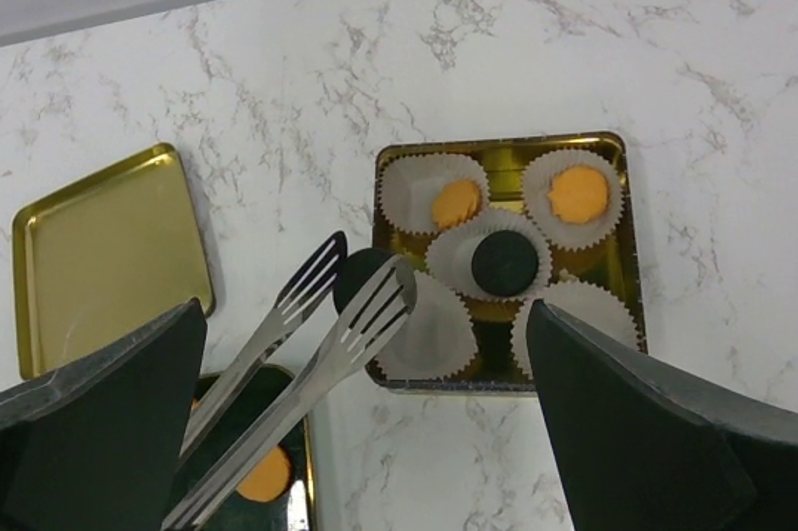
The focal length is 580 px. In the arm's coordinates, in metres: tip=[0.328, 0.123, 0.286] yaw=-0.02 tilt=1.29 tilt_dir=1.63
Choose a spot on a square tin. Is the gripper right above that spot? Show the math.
Square tin: at (476, 384)
Going straight down, the gripper lands at: (464, 428)
Offset right in the image ≈ 0.014 m
Offset up in the image ≈ 0.019 m
Image right, in the arm's axes = (cos(yaw), sin(yaw)) = (cos(-0.02), sin(-0.02)) = (1.000, -0.020)
Image up, in the arm's axes = (-sin(yaw), cos(yaw)) = (0.020, 1.000)
Move = offset right × image right + offset up × image up = 0.014 × (1.000, -0.020) + 0.019 × (0.020, 1.000) = (0.014, 0.019) m
Goal = tip + move = (0.328, 0.123) + (0.014, 0.019) = (0.342, 0.142) m
Distance to move = √(0.014² + 0.019²) = 0.024 m
Lined up (within 0.02 m)? 0.024 ≥ 0.02, so no
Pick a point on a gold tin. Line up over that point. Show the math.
Gold tin: at (506, 147)
Going straight down, the gripper lands at: (464, 428)
Offset right in the image ≈ 0.047 m
Offset up in the image ≈ 0.186 m
Image right, in the arm's axes = (cos(yaw), sin(yaw)) = (cos(-0.02), sin(-0.02)) = (1.000, -0.020)
Image up, in the arm's axes = (-sin(yaw), cos(yaw)) = (0.020, 1.000)
Move = offset right × image right + offset up × image up = 0.047 × (1.000, -0.020) + 0.186 × (0.020, 1.000) = (0.051, 0.185) m
Goal = tip + move = (0.328, 0.123) + (0.051, 0.185) = (0.379, 0.308) m
Distance to move = √(0.051² + 0.185²) = 0.192 m
Lined up already (within 0.02 m)? 0.192 ≥ 0.02, so no
